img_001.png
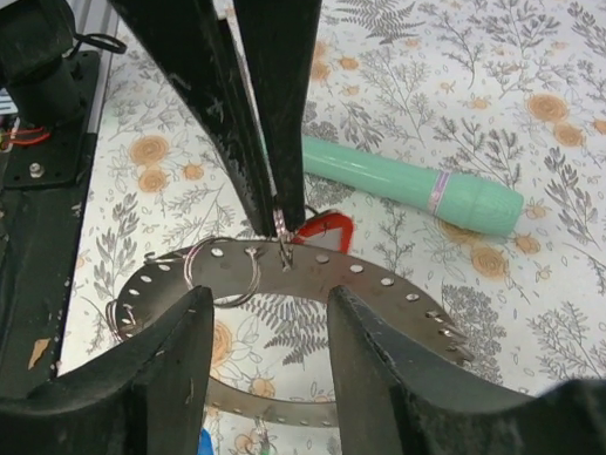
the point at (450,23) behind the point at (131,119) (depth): 0.089 m.
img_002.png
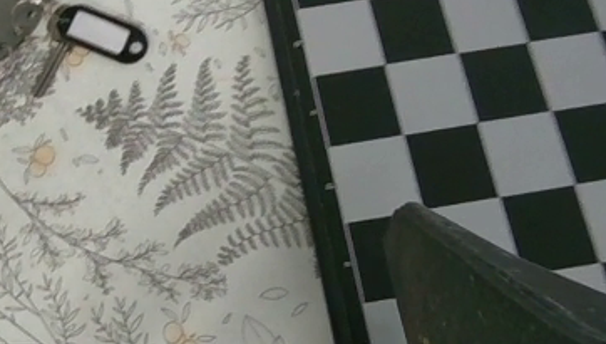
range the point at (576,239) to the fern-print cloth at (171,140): 0.190 m.
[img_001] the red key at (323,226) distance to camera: 0.166 m.
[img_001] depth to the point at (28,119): 0.493 m.
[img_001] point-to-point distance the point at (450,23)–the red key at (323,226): 0.535 m.
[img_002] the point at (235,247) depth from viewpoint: 0.344 m.
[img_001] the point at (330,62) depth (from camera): 0.573 m.
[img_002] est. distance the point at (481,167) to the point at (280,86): 0.099 m.
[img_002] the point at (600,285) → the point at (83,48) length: 0.266 m.
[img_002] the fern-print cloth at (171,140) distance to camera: 0.353 m.
